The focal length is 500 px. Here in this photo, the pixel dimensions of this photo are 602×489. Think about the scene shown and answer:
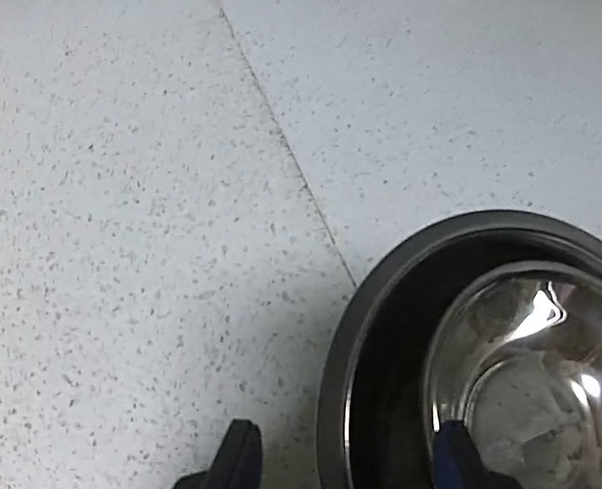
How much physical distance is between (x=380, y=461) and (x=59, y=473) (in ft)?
0.347

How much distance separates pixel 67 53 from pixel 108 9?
0.046 metres

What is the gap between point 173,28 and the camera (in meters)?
0.261

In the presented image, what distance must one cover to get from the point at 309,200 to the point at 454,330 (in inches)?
3.40

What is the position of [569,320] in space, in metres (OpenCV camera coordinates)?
(0.104, 0.028, 0.172)

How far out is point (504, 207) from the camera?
23.2 cm

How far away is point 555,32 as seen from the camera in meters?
0.353

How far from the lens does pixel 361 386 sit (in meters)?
0.135

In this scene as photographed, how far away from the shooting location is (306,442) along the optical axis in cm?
16.0

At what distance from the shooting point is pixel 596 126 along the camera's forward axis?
11.48 inches

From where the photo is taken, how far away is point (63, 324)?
0.546 ft

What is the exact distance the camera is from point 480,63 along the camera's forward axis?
0.971 feet

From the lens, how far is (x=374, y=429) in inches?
5.25

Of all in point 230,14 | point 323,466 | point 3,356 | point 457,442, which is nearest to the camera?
point 457,442

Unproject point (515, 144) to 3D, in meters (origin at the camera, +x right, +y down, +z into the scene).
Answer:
(0.119, -0.059, 0.260)

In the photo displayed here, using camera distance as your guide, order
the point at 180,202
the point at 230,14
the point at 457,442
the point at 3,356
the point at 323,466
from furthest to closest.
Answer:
1. the point at 230,14
2. the point at 180,202
3. the point at 3,356
4. the point at 323,466
5. the point at 457,442

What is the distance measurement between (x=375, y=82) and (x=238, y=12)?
0.096 metres

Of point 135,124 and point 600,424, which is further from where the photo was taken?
point 135,124

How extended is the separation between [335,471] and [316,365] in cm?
5.5

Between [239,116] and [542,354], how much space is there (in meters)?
0.171

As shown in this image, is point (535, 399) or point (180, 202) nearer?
point (535, 399)

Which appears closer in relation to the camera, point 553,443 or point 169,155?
point 553,443

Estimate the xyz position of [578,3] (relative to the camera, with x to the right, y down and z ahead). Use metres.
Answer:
(0.271, -0.255, 0.408)
